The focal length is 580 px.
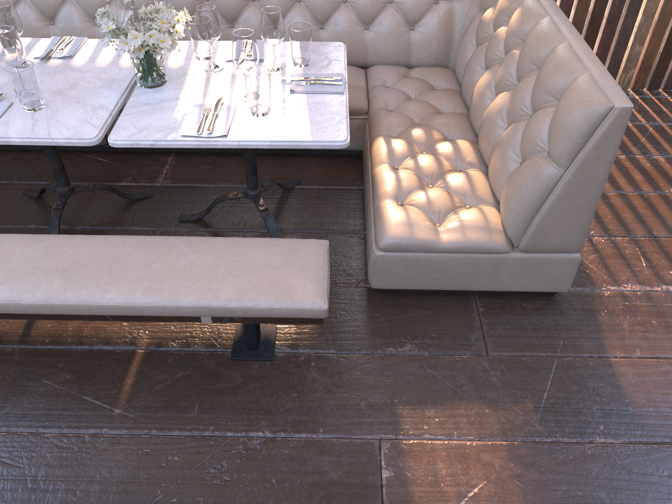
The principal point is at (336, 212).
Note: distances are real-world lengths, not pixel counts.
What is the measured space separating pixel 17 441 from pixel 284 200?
55.8 inches

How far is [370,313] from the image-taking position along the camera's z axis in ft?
7.24

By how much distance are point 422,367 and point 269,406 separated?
1.77 ft

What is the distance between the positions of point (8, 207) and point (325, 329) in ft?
5.33

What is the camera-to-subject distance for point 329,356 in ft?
6.73

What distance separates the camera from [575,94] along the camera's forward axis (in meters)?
1.84

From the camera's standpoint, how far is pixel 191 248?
189 cm

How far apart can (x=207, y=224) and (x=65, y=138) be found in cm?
82

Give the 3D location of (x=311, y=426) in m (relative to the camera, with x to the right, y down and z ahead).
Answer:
(-0.08, 0.68, 1.85)

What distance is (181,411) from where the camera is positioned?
188 centimetres

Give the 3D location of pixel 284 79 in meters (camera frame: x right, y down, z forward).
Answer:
(-0.20, -0.51, 2.22)

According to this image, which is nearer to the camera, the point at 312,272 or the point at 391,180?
the point at 312,272

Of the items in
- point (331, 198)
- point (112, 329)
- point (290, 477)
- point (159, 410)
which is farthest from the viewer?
point (331, 198)

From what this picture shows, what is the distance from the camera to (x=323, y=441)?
181cm

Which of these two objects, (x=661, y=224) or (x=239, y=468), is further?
(x=661, y=224)

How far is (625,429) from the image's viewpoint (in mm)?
1849

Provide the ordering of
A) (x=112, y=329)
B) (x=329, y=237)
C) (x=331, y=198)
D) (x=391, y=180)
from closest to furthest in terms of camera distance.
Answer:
(x=112, y=329), (x=391, y=180), (x=329, y=237), (x=331, y=198)

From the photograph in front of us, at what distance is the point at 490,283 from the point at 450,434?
0.61 m

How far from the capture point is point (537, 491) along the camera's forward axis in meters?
1.70

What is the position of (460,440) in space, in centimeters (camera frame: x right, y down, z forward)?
(39, 71, 182)

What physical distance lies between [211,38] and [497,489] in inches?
70.7

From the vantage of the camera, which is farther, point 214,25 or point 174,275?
point 214,25

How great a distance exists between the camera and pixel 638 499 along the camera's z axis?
66.1 inches
